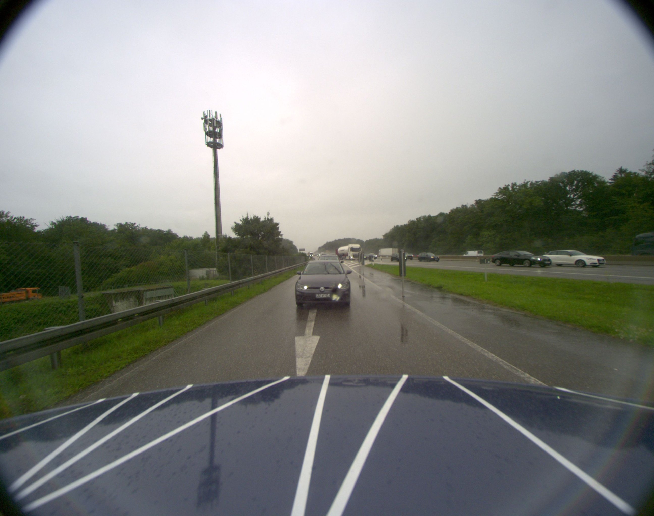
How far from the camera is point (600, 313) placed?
5.92m

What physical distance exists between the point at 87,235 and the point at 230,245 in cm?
6809

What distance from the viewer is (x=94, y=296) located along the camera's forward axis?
3444 cm

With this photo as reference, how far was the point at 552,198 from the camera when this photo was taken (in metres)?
78.7

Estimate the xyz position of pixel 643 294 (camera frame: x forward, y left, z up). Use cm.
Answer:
(698, -959, -104)

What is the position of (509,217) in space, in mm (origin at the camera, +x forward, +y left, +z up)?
(75523, -59566, 14330)

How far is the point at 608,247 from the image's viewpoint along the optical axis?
5965 centimetres

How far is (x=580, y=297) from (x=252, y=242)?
23.6 metres

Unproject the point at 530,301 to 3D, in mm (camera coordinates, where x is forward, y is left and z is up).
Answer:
(7348, -6475, -1320)

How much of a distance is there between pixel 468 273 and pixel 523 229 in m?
83.1

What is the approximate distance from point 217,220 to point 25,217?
38.8 metres

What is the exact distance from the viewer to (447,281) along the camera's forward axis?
44.0ft

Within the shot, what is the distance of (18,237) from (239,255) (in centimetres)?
6231

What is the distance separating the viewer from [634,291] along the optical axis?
7270 mm

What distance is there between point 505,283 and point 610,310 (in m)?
4.48

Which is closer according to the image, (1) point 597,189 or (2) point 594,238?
(2) point 594,238

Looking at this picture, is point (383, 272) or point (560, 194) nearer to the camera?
point (383, 272)

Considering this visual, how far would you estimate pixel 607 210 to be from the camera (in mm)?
73230

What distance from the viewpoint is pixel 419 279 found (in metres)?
13.9

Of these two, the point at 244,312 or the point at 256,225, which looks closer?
the point at 244,312

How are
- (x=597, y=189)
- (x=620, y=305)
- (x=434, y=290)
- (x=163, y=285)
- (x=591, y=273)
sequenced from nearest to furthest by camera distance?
(x=620, y=305)
(x=434, y=290)
(x=591, y=273)
(x=163, y=285)
(x=597, y=189)

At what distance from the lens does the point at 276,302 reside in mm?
8628

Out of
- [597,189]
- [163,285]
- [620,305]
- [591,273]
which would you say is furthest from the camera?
[597,189]
